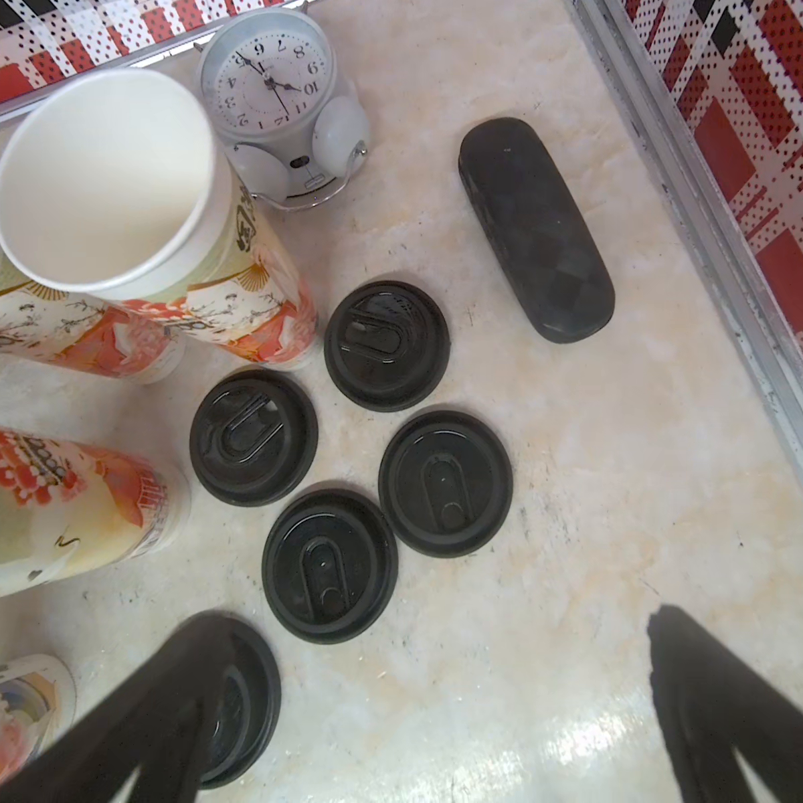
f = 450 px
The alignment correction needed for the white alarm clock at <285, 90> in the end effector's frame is 11 centimetres to the left and 13 centimetres up.
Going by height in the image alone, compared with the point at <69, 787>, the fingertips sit higher.
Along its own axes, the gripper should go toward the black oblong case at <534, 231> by 6 centimetres to the right and 4 centimetres up.
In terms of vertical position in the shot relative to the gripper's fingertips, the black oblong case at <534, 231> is further up.
